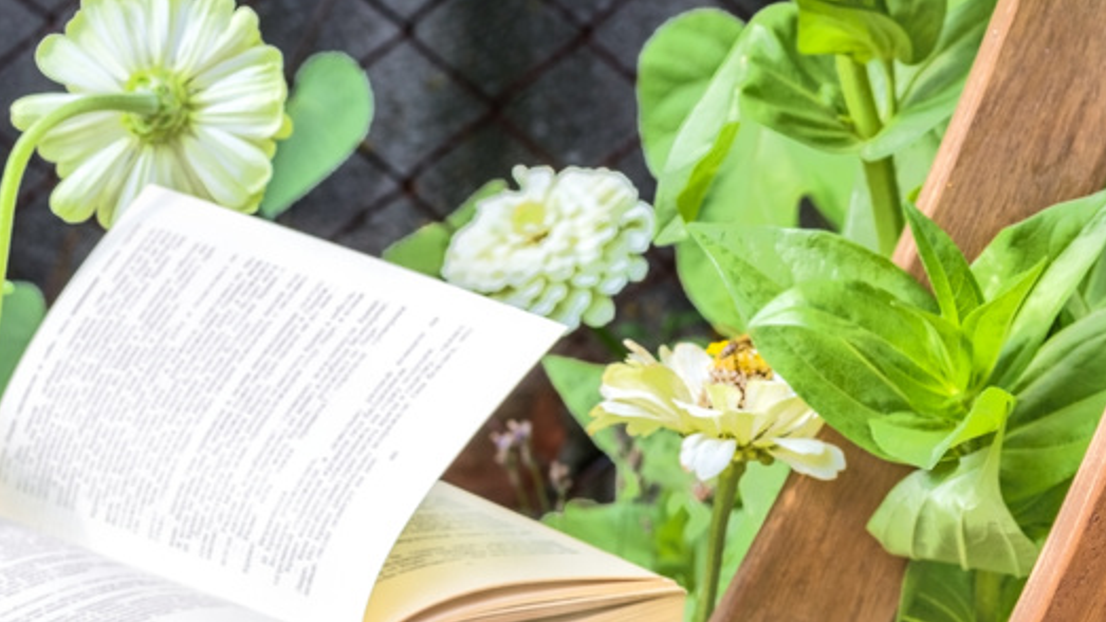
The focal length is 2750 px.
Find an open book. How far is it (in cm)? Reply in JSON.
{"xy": [206, 538], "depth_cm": 74.8}
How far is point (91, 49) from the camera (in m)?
0.814
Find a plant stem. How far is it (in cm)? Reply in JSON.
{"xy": [3, 254], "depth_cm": 80.4}
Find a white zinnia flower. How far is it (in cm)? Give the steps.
Position in the image: (187, 85)
Edge pixels: (15, 125), (282, 77)
Apparent size = √((282 - 15)² + (125 - 77)²) = 271 px
True size ≈ 8.1 cm
Depth = focal length · true size / apparent size = 2750 · 8.1 / 271 = 82.2 cm
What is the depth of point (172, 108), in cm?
81.7
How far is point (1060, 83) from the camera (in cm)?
75.1
